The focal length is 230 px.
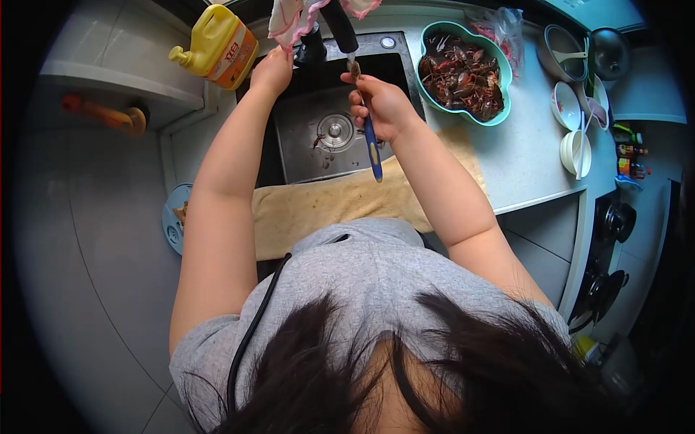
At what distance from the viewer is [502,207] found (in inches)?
20.63

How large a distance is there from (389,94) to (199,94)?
0.487m

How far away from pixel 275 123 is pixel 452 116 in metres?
0.532

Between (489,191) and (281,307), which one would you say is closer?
(281,307)

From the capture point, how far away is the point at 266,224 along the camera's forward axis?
0.526 m

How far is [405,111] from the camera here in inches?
10.26

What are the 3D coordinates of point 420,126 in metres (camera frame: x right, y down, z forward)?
(0.083, -0.102, 0.263)

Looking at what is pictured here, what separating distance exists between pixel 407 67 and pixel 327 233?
1.444ft

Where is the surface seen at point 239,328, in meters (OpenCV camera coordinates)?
(-0.090, 0.095, 0.140)

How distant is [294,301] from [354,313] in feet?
0.190

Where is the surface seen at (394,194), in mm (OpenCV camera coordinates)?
(92, -30, 516)

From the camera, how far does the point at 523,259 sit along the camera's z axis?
4.296ft

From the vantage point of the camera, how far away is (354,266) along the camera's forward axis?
0.680 ft

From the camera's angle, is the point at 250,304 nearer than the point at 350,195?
Yes

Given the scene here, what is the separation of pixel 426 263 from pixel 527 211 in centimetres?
242.1

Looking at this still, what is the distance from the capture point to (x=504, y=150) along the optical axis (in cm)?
49.5

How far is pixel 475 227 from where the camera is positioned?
0.892 feet

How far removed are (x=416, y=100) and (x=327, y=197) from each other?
317 mm

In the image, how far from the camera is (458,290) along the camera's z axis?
0.180 metres

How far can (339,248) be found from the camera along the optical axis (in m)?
0.230
